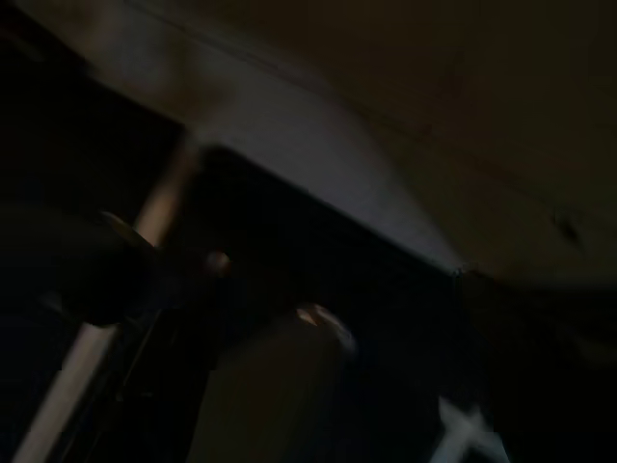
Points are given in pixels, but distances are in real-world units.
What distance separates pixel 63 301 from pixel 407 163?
0.532m

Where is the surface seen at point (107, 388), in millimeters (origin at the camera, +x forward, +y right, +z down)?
(72, -37, 30)

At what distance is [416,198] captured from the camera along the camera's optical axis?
2.148 ft

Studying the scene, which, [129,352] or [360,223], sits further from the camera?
[360,223]

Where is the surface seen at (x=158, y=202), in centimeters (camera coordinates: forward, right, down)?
(74.2, -28.5, -4.6)

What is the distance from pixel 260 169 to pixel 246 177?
30 mm

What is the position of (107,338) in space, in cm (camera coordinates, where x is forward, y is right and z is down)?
(73.7, -38.0, 21.1)

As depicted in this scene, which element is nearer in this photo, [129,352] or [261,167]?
[129,352]

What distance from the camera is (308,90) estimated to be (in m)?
0.735

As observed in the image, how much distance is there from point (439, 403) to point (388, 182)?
362 mm

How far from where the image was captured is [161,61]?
81.2 centimetres

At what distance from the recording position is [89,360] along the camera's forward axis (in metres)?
0.739

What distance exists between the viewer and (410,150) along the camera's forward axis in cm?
67.1

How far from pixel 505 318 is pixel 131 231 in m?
0.384

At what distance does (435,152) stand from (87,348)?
734mm

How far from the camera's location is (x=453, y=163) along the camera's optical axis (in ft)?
2.150

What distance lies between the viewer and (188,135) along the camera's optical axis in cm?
76.0

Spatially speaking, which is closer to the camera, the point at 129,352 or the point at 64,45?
the point at 129,352

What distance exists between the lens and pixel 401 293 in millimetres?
638

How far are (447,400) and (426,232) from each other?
264mm

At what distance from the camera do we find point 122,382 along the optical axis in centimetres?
7.0
